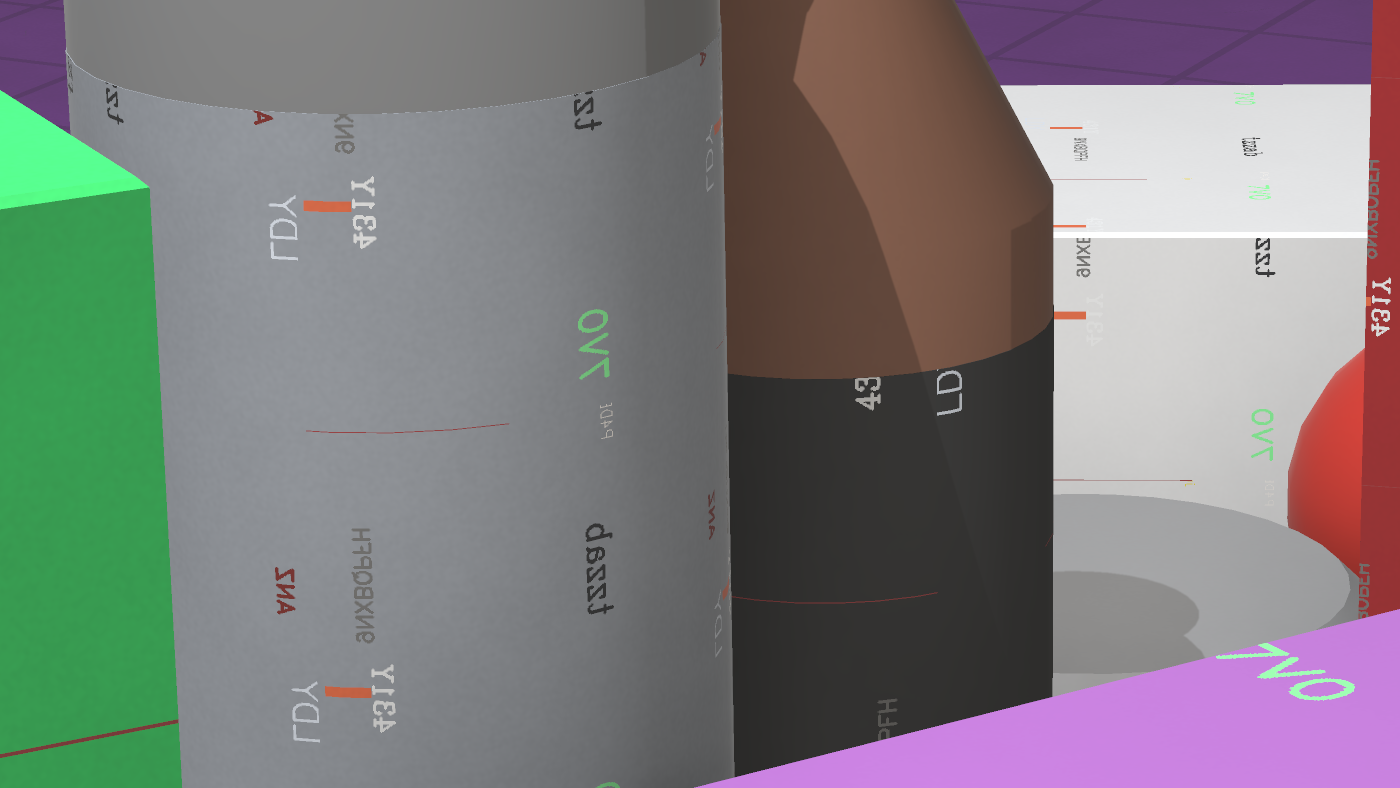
Operator: Estimate, in the real 3D scene, the distance from the surface at <685, 288> to the surface at <735, 707>. Report lengths in centimeters. Tell me briefly.
Robot: Close to 8.6 cm.
Operator: Which of these two is further from the camera: the surface at <558, 122>, the surface at <895, 711>? Tell me briefly.
Robot: The surface at <895, 711> is deeper.
Operator: Which is closer to where the photo was taken from, the surface at <685, 288> or the surface at <1222, 77>? Tell me briefly.
Robot: The surface at <685, 288>.
Operator: Where along the depth axis is the surface at <714, 296>, counting from the camera in centimeters? Tell me briefly.
Robot: 58.2 cm or so.
Operator: So how far away from us is the surface at <138, 146> in this picture in centimeters? Tell me briefly.
Robot: Approximately 55.9 cm.
Operator: Depth estimate for the surface at <735, 707>, please. Report lengths in centimeters. Tell me briefly.
Robot: 64.1 cm or so.
